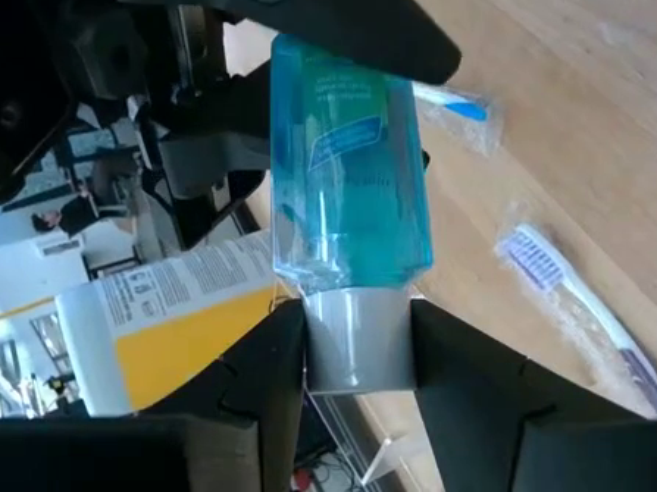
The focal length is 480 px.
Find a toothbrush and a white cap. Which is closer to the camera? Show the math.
Toothbrush: pixel (526, 248), depth ≈ 21.1 cm
White cap: pixel (359, 353), depth ≈ 9.2 cm
Compare the depths: 9.2 < 21.1
Closer to the camera: white cap
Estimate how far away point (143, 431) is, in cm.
3.5
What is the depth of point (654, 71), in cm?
16.1
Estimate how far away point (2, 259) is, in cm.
453.5
